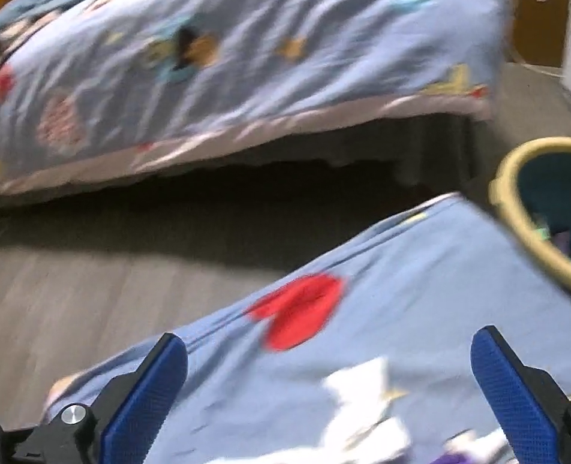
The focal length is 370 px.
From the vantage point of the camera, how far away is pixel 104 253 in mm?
822

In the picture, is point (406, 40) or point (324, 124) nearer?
point (406, 40)

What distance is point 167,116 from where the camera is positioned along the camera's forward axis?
0.60 m

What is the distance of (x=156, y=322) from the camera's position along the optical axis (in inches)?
25.83

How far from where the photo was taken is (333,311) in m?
0.33

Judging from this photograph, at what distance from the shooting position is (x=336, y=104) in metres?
0.46

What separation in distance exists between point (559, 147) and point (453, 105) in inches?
6.92

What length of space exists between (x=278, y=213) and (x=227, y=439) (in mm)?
560

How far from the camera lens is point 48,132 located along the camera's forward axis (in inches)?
27.01

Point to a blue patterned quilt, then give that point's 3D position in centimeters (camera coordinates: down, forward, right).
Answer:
(391, 306), at (6.8, 32.1, 9.5)

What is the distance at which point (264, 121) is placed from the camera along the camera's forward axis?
0.52 m

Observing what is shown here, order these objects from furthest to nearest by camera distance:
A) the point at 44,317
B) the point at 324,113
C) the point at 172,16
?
1. the point at 44,317
2. the point at 172,16
3. the point at 324,113

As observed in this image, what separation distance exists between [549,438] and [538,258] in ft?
0.99

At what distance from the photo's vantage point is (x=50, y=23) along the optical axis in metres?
0.73

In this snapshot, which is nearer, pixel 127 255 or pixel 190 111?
pixel 190 111

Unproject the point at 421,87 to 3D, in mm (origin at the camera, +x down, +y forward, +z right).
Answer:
(-170, 385, 154)

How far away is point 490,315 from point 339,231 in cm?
44.3

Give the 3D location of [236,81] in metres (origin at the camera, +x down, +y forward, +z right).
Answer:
(-0.230, 0.534, -0.080)
